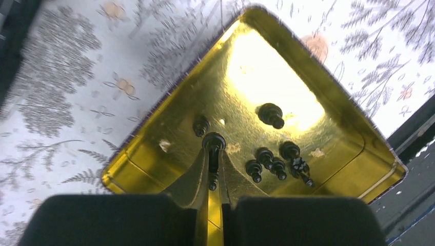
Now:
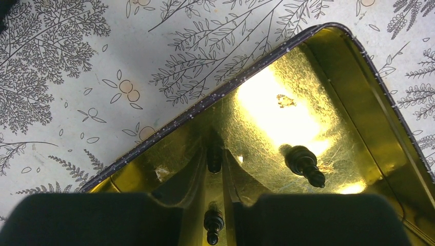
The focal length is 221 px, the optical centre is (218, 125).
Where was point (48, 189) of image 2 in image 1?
[84, 175]
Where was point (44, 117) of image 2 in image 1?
[68, 120]
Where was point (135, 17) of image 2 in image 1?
[116, 28]
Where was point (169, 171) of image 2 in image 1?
[170, 142]
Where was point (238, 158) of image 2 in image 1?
[220, 121]
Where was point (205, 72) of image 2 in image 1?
[179, 59]
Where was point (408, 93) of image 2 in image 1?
[347, 40]
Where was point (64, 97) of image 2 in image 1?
[79, 102]
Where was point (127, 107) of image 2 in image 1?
[127, 100]
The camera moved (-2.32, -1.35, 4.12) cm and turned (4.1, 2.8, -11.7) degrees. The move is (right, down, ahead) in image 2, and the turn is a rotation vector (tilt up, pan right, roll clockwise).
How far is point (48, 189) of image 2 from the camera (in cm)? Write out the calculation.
Same point in image 1: (84, 175)
Lens distortion: small
With the camera's turn undone = (84, 175) rotated by (-4.1, -2.8, 11.7) degrees = (57, 163)
Shift in y = 163 − 189 = -26 px
Pixels from centre = 163 − 125 = 38 px
Depth = (focal length × move down − pixels from centre × move ahead) / shift = (221 × (-1.35) − 38 × 4.12) / (-26) = (-298.35 − 156.56) / (-26) = -454.91 / (-26) = 17.5 cm
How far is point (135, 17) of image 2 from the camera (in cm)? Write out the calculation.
Same point in image 1: (116, 28)
Lens distortion: small
With the camera's turn undone = (116, 28) rotated by (-4.1, -2.8, 11.7) degrees = (126, 25)
Shift in x = 126 − 135 = -9 px, too small to triangulate
Depth by eye ≈ 14.4 cm
